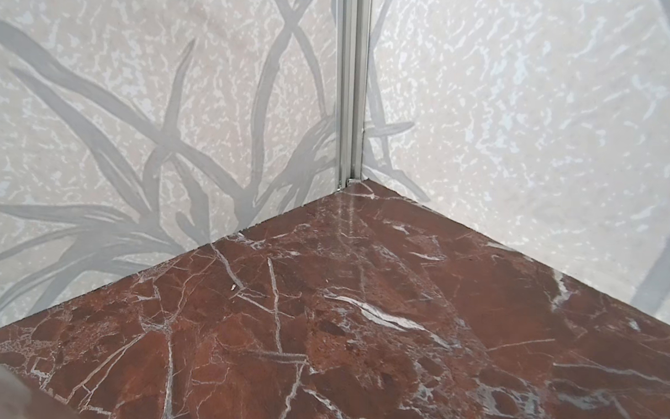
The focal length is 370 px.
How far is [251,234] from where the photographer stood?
1.617 ft

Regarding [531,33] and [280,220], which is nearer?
[531,33]

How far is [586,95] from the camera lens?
1.368ft

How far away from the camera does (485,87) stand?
48.1cm

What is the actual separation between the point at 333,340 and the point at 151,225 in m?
0.302

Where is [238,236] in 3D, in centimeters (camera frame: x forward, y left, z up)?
(48.9, 13.3, -3.5)

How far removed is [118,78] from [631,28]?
48.3 cm

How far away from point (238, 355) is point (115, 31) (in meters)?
0.352

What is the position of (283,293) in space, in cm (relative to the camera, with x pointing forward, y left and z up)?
(39.7, 5.8, -8.6)

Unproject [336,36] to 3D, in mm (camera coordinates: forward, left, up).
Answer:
(576, 6, 228)

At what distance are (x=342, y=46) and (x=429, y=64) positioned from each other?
0.420 feet

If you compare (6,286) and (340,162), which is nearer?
(6,286)

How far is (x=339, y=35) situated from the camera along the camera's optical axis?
57.4cm

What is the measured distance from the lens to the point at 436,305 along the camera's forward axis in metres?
0.393

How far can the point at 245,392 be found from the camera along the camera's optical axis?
0.962 feet

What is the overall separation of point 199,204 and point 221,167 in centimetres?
5.9

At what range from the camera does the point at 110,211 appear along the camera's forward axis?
0.439 metres

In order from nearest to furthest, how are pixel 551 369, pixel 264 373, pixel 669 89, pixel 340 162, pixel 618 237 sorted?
pixel 264 373
pixel 551 369
pixel 669 89
pixel 618 237
pixel 340 162

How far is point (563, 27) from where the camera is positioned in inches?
16.40

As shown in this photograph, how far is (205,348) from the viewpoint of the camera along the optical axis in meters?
0.329

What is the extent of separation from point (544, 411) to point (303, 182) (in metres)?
0.428

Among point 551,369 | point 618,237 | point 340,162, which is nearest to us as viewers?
point 551,369
